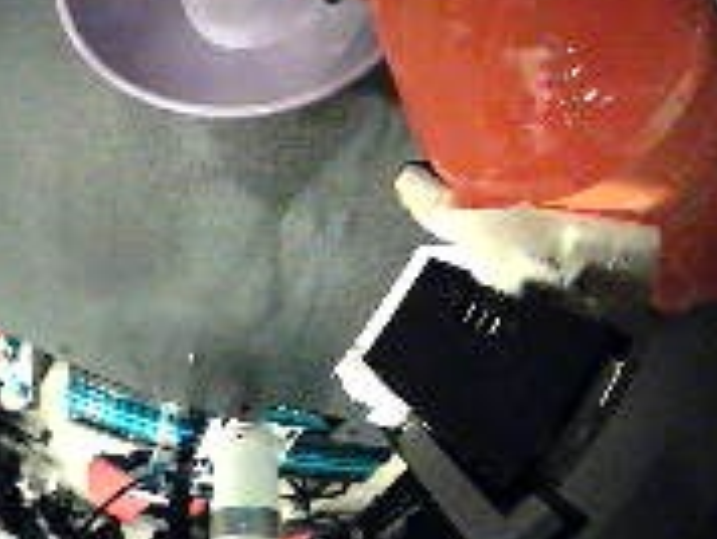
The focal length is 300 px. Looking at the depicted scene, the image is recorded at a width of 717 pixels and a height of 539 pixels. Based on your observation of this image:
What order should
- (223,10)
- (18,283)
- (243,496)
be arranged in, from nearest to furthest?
(223,10) → (18,283) → (243,496)

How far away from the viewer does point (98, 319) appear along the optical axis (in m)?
0.208

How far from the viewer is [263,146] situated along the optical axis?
193mm

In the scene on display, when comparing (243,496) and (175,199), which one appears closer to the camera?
(175,199)

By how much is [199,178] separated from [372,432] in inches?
12.62

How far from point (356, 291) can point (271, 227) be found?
0.085m

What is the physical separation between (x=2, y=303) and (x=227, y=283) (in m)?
0.240

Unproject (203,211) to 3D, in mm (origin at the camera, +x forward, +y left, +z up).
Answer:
(199, 107, 41)

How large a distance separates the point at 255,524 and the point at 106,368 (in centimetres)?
26.3

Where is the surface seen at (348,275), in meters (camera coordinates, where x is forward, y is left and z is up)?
(0.246, 0.007, -0.005)

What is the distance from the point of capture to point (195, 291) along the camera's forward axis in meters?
0.220

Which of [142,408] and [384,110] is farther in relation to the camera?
[142,408]

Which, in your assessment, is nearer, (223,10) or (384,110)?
(223,10)

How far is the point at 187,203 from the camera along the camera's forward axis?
0.634ft

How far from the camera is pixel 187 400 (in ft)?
0.852

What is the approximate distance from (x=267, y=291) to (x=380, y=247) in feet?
0.305

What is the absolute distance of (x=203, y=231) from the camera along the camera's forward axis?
0.669 ft

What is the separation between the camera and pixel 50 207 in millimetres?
162

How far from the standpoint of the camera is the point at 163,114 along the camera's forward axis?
0.543 ft

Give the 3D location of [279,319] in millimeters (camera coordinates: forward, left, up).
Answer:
(247, 62, -41)

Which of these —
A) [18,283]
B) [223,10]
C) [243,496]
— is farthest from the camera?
[243,496]

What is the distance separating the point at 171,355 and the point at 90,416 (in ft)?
1.060

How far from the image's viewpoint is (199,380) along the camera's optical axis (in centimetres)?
25.4
